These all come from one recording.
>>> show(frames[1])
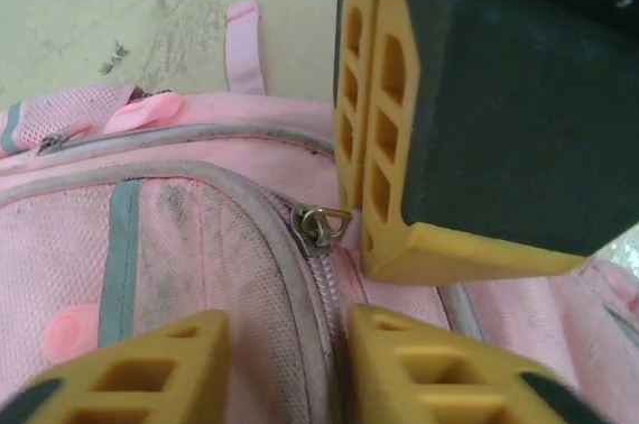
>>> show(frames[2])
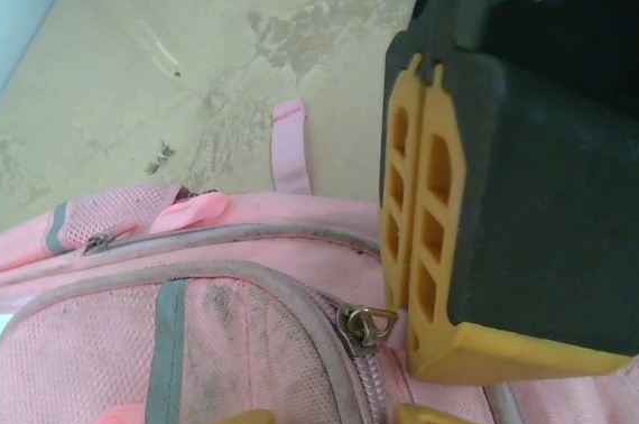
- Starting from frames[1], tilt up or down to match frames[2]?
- Up
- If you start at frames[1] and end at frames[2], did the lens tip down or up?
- Up
